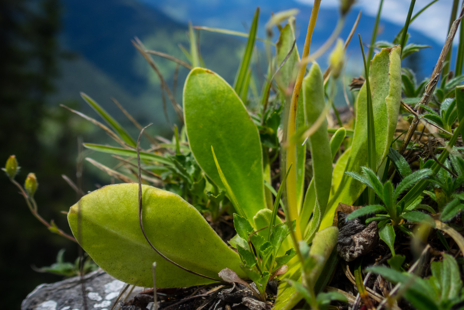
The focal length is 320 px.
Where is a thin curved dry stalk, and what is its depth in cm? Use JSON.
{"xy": [141, 210], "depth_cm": 6.5}
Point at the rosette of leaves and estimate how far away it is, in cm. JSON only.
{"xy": [390, 205], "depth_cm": 5.9}
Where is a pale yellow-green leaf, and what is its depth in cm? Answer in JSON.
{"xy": [159, 228], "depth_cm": 6.7}
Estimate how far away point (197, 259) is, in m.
0.07
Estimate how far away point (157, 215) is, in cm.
6.7
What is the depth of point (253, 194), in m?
0.09
